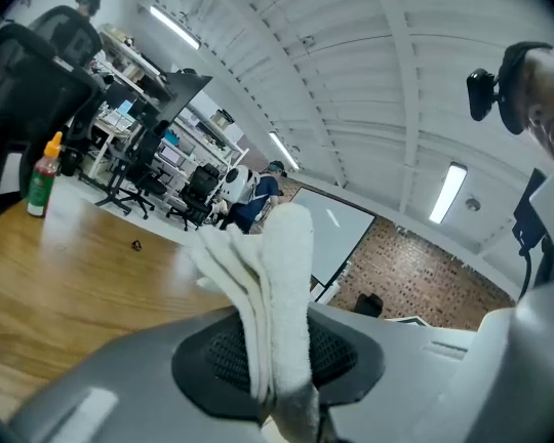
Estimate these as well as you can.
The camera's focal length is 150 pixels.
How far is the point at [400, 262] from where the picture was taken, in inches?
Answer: It's roughly 89.9 inches from the lens.
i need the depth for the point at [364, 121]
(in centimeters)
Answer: It's about 185.1 centimeters away.
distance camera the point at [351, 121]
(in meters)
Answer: Close to 2.020 meters.
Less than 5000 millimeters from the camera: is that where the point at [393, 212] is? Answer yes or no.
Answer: Yes.
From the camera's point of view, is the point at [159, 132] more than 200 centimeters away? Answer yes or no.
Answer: No.
